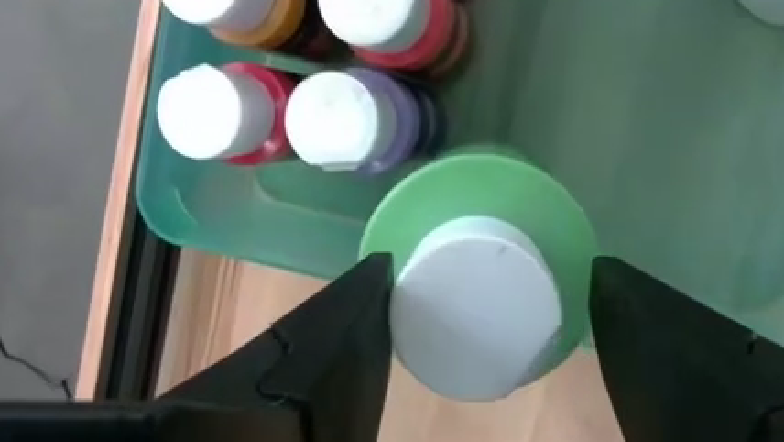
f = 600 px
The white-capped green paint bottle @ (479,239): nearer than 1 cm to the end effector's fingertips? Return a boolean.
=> false
